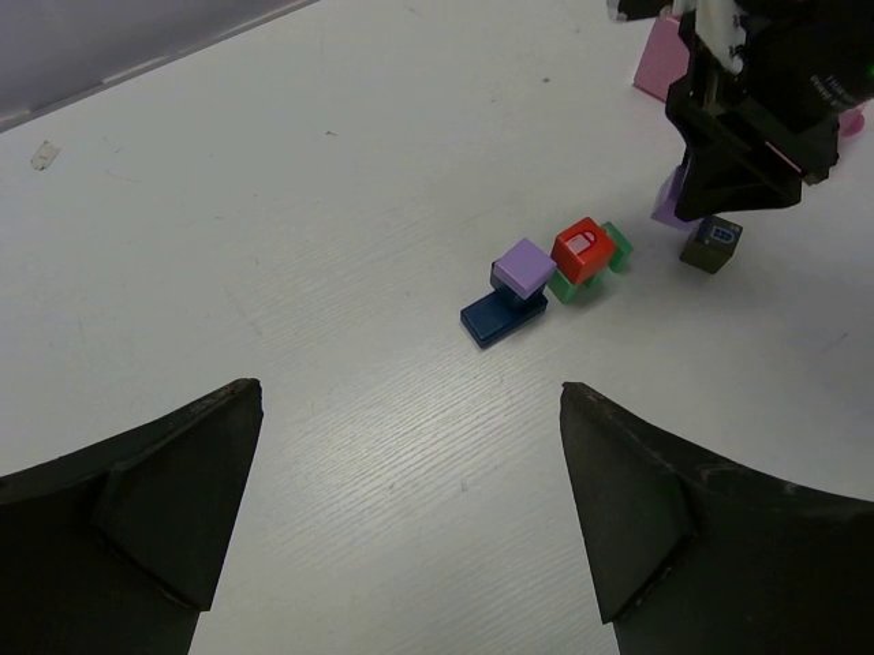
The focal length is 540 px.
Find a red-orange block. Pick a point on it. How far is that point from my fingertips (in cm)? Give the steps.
Where the fingertips would meet: pixel (407, 393), depth ≈ 14.9 cm
Red-orange block: pixel (583, 249), depth ≈ 35.8 cm
Forward = object depth - fingertip depth = 35.8 - 14.9 = 20.9 cm
Right of the fingertips ≈ 11.0 cm
Down from the fingertips ≈ -7.3 cm
Straight-line distance = √(forward² + right² + down²) = √(20.9² + 11.0² + (-7.3)²) = 24.7 cm
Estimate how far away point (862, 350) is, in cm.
38.5
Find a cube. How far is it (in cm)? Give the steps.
Pixel: (712, 244)
Edges: (691, 235), (733, 253)
Apparent size = √((733 - 691)² + (253 - 235)²) = 46 px
Physical size ≈ 3.2 cm
Distance = focal length · physical size / apparent size = 540 · 3.2 / 46 = 37.6 cm
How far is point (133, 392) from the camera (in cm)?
39.7
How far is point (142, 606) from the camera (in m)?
0.090
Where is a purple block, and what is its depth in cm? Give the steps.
Pixel: (526, 266)
Edges: (507, 254), (544, 284)
Apparent size = √((544 - 507)² + (284 - 254)²) = 48 px
Physical size ≈ 3.2 cm
Distance = focal length · physical size / apparent size = 540 · 3.2 / 48 = 36.0 cm
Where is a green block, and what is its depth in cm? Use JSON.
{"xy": [623, 246], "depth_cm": 39.3}
